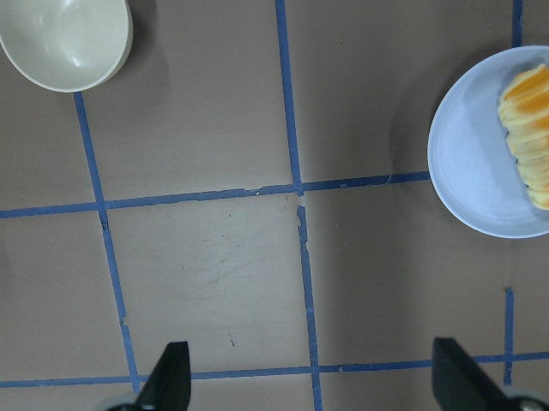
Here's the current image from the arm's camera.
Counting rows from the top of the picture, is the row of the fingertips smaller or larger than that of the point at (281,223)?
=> Larger
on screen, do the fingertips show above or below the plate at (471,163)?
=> Below
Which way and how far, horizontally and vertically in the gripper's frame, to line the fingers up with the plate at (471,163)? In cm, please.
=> Right 20 cm and up 7 cm
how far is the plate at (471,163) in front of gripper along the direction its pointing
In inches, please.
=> About 12 in
